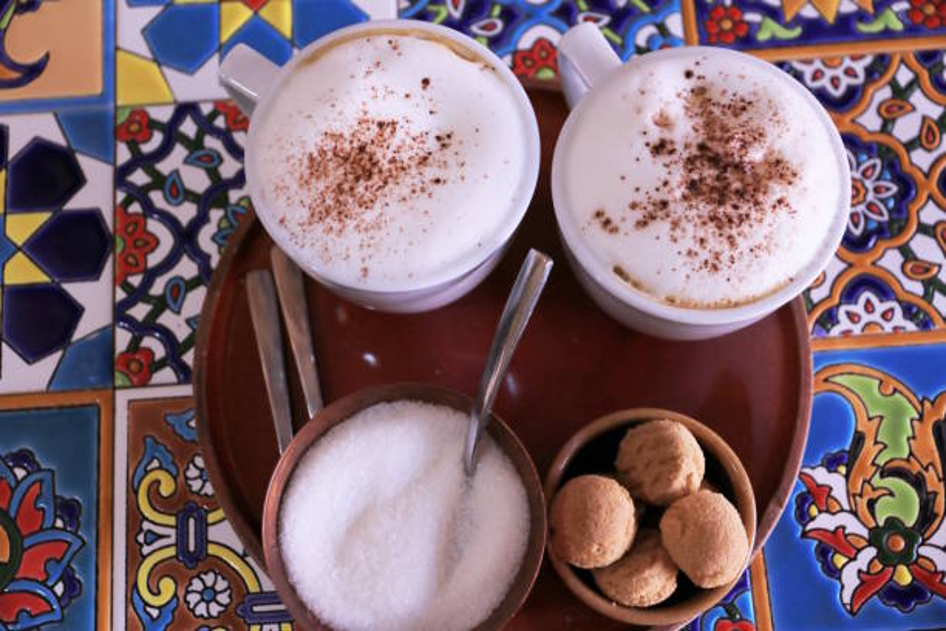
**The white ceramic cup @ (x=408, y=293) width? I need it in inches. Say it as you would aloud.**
Four inches.

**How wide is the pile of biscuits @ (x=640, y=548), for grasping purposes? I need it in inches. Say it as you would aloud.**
Two inches.

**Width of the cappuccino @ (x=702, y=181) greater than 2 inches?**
Yep.

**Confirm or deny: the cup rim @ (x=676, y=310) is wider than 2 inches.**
Yep.

